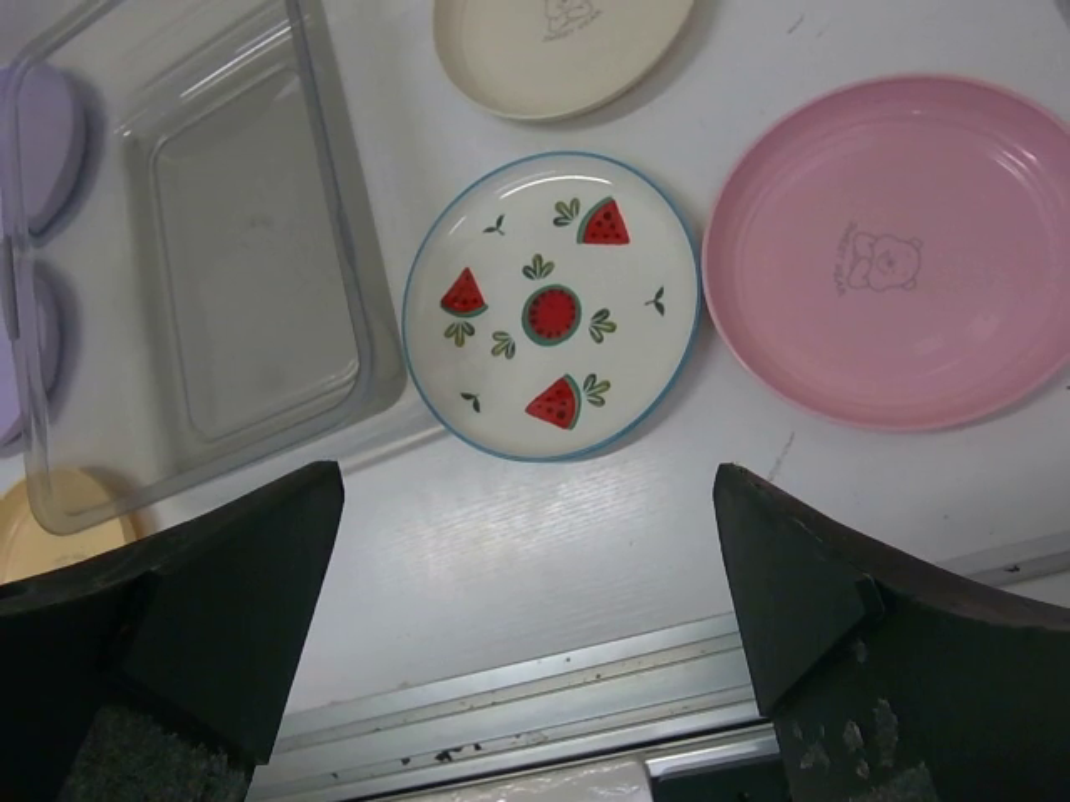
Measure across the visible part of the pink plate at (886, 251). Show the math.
True span ≈ 20.2 cm
Opposite edges: (886, 81), (886, 428)
Span in the image = 428 − 81 = 347 px
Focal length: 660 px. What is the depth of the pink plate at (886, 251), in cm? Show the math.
Distance from the camera = focal length × true span ÷ span in the image = 660 × 20.2 ÷ 347 = 38.4 cm
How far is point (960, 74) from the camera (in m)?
0.371
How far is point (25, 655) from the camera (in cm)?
6.2
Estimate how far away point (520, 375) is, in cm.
44.2
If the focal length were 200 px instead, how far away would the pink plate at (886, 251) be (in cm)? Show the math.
Distance from the camera = focal length × true span ÷ span in the image = 200 × 20.2 ÷ 347 = 11.6 cm
